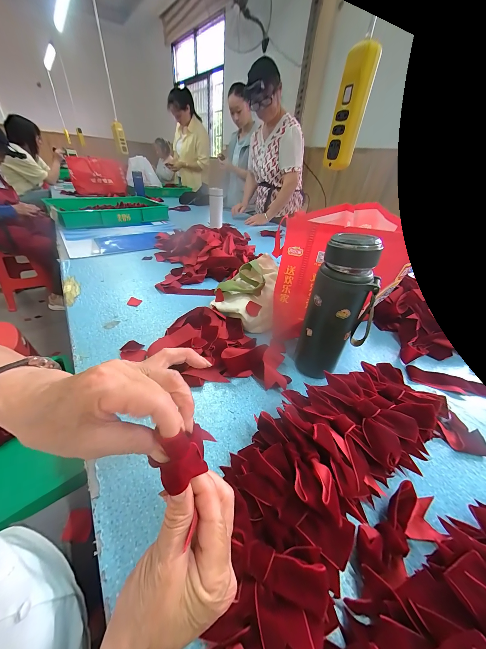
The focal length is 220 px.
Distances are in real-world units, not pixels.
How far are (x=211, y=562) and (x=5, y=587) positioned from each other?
0.19m

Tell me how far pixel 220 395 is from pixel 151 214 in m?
1.28

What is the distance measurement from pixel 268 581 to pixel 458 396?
17.86 inches

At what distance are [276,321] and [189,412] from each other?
32.6 cm

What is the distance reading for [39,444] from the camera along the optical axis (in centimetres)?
14.9

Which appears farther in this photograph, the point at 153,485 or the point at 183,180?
the point at 183,180

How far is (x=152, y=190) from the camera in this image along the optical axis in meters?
2.11

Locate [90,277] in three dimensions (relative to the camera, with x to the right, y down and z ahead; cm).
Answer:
(-48.6, -14.8, 71.5)

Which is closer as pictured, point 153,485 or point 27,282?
point 153,485

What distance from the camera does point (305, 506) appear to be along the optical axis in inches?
9.00

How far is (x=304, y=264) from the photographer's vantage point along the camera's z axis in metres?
0.44

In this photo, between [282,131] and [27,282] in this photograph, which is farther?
[27,282]

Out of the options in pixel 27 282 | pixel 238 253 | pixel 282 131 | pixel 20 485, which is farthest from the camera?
pixel 27 282

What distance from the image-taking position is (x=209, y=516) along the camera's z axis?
0.16 meters

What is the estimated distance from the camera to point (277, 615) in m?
0.18

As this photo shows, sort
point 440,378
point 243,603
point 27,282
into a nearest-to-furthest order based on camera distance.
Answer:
point 243,603 → point 440,378 → point 27,282

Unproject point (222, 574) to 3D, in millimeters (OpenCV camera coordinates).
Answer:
(-14, 165, 149)

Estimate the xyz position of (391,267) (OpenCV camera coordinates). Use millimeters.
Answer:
(271, -105, 411)

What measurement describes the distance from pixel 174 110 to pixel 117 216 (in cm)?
147.8

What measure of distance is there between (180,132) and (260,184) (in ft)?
4.51

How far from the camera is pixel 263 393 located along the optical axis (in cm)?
39.7

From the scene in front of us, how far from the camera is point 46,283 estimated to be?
181.6 centimetres

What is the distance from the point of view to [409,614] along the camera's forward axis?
0.596ft
